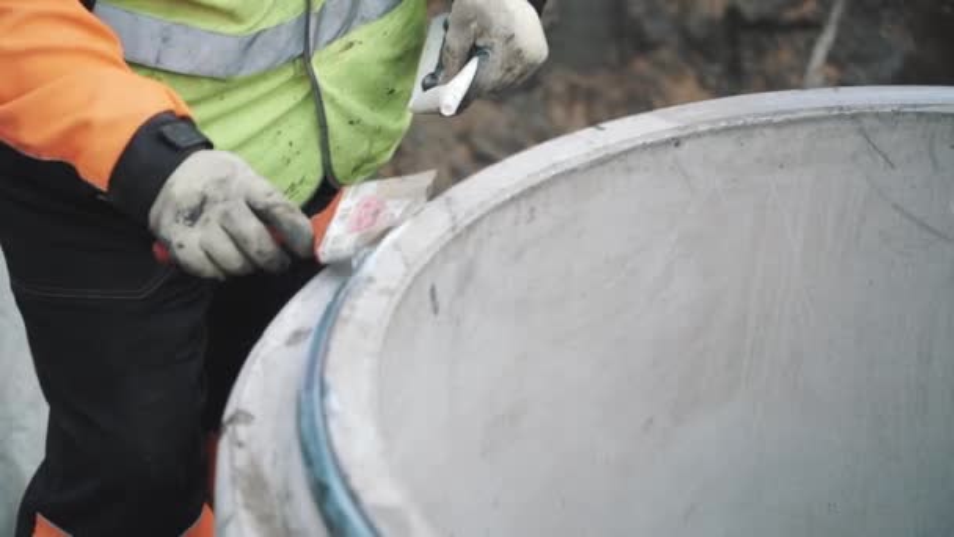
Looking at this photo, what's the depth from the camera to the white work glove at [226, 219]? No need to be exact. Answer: About 158 centimeters
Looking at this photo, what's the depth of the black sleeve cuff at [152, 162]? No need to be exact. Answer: About 158 centimeters
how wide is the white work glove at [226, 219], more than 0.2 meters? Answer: No
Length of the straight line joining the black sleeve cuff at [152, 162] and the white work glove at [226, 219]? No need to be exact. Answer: About 8 centimeters
